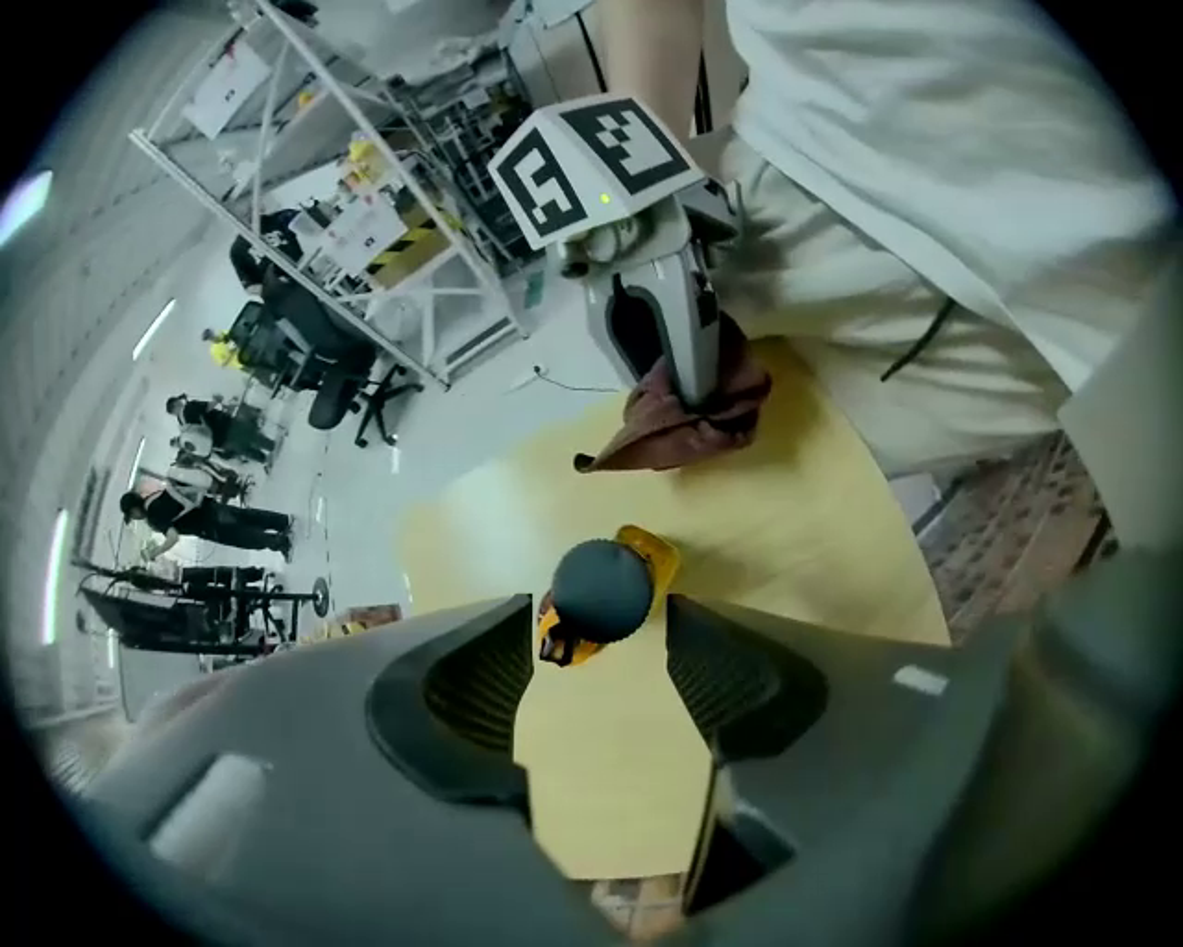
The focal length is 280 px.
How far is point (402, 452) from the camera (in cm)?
151.2
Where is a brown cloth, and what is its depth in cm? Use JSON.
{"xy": [658, 435], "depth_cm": 17.3}
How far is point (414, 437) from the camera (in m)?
1.512
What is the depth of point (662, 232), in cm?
11.4
